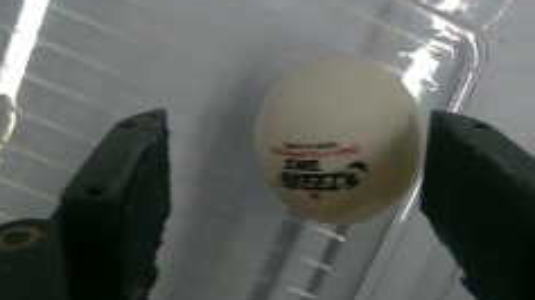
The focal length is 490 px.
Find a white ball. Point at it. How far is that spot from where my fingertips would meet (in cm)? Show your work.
Where the fingertips would meet: pixel (296, 147), depth ≈ 11.4 cm
White ball: pixel (337, 138), depth ≈ 9.6 cm
Ahead = object depth - fingertip depth = 9.6 - 11.4 = -1.8 cm
Right of the fingertips ≈ 0.6 cm
Down from the fingertips ≈ -0.3 cm
Distance = √(ahead² + right² + down²) = √((-1.8)² + 0.6² + (-0.3)²) = 1.9 cm
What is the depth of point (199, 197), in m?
0.149
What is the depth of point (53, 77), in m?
0.140
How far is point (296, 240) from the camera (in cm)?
15.3
